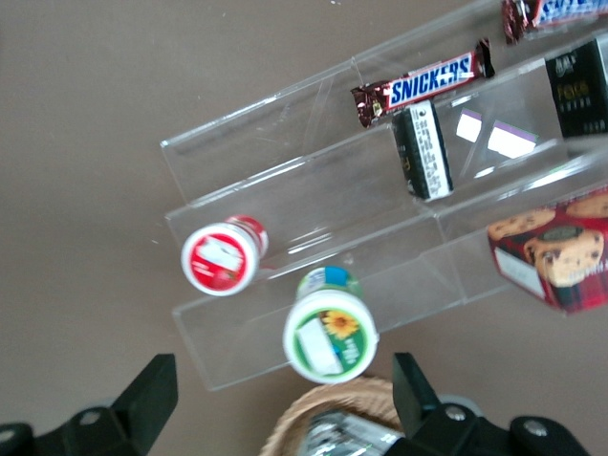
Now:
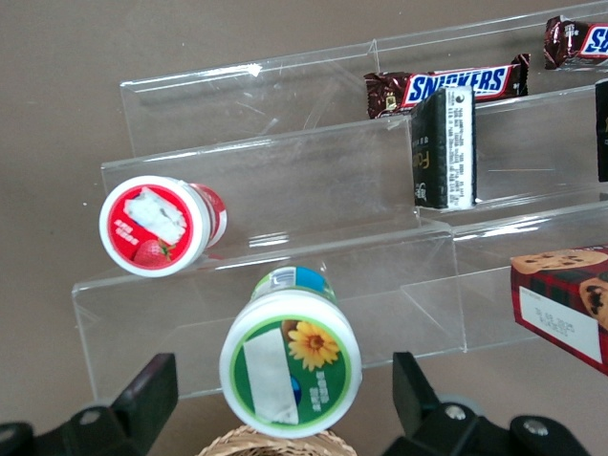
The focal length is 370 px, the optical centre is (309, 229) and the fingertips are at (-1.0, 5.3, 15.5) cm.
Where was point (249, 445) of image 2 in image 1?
[319, 401]
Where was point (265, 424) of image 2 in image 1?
[320, 377]
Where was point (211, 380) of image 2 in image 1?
[280, 357]
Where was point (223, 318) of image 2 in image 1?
[279, 309]
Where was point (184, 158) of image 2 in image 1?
[224, 197]
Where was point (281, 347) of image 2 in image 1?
[320, 329]
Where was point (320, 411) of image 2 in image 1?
[354, 363]
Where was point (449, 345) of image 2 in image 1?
[452, 300]
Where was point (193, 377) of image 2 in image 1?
[267, 357]
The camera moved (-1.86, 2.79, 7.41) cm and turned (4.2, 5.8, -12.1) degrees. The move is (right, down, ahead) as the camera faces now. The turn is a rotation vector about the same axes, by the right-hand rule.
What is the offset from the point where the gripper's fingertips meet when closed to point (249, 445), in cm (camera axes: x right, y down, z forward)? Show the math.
Same point in image 1: (319, 401)
Lens distortion: small
With the camera's turn undone = (319, 401) rotated by (-4.2, -5.8, 12.1) degrees = (240, 431)
Disparity in y = 431 - 445 = -14 px
Pixels from centre = 431 - 229 = 202 px
Depth = (focal length * move down - pixels from centre * move ahead) / disparity = (370 * 2.79 - 202 * 7.41) / (-14) = (1032.3 - 1496.82) / (-14) = -464.52 / (-14) = 33.2 cm
Right of the camera ≈ -5.4 cm
Down from the camera ≈ 19.6 cm
From the fingertips = (right, down, depth) - fingertips = (-5.4, 19.6, 33.2) - (-1.0, 5.3, 15.5) = (-4.4, 14.3, 17.7) cm
Between the fingers? no
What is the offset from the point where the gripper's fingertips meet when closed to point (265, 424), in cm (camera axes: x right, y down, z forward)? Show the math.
Same point in image 1: (320, 377)
Lens distortion: small, but there's too little parallax to triangulate reliably
Depth ≈ 13.9 cm
Right of the camera = (x - centre x) * depth / focal length = (265 - 309) * 13.9 / 370 = -1.7 cm
Down from the camera = (y - centre y) * depth / focal length = (424 - 229) * 13.9 / 370 = 7.3 cm
From the fingertips = (right, down, depth) - fingertips = (-1.7, 7.3, 13.9) - (-1.0, 5.3, 15.5) = (-0.7, 2.0, -1.6) cm
Between the fingers? no
